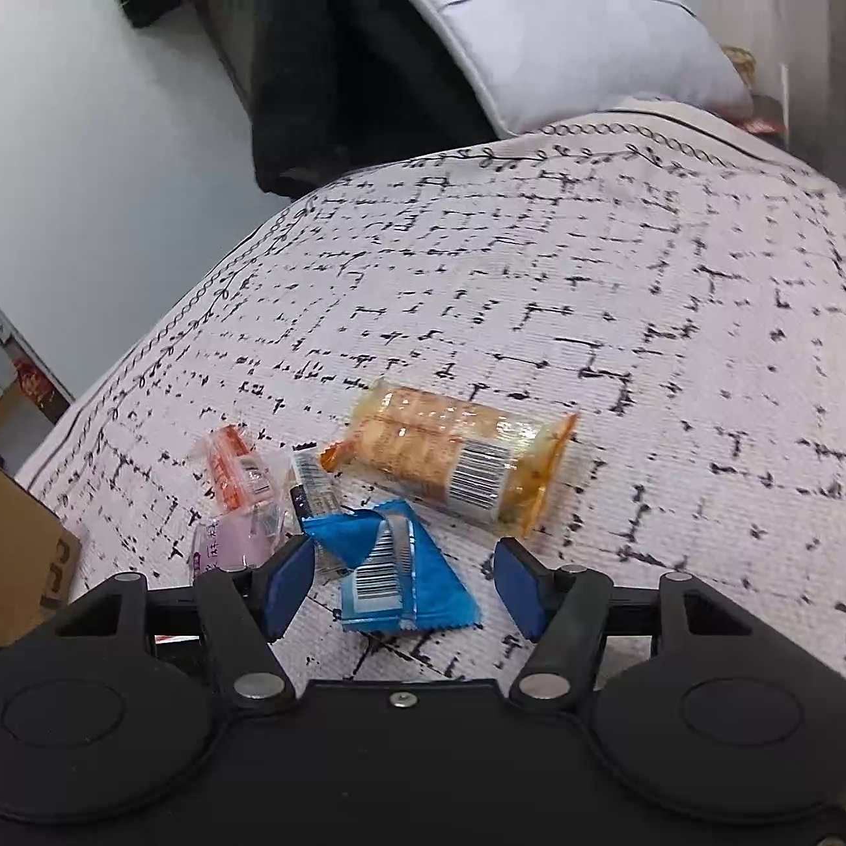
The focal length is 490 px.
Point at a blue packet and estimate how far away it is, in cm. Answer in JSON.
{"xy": [401, 586], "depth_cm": 13.4}
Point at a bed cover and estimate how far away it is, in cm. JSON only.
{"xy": [643, 269], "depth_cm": 22.1}
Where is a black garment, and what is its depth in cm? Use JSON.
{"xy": [354, 83], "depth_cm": 38.8}
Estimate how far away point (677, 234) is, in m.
0.228
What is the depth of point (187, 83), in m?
1.004
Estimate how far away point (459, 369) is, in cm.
22.4
